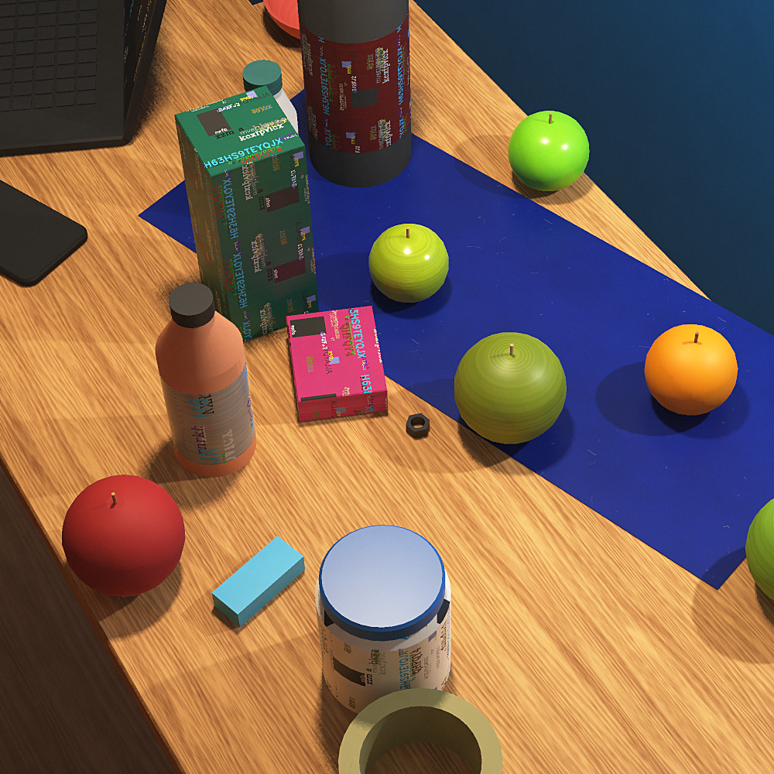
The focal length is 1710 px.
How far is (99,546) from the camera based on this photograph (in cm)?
114.1

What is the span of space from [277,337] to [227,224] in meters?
0.135

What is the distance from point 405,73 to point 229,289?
0.246 meters

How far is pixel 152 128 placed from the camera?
150.5 centimetres

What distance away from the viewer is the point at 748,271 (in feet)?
6.420

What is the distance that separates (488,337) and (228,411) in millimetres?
198

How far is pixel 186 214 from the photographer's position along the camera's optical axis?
4.706ft

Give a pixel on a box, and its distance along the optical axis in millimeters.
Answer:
[337, 364], 1292 millimeters

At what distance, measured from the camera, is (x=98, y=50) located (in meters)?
1.556

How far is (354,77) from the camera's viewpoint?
135.5 centimetres

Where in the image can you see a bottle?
(205,385)

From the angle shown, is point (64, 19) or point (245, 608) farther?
point (64, 19)

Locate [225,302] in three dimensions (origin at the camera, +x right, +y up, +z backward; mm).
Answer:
(-124, 65, -1311)

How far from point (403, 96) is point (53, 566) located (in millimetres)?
1021

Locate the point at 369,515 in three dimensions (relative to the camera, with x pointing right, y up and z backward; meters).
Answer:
(-0.013, -0.093, -1.234)

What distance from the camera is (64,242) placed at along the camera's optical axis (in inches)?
55.37

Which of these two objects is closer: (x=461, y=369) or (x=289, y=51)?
(x=461, y=369)

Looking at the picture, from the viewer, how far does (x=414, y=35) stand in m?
1.576

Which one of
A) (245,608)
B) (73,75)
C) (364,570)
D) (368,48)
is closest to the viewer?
(364,570)
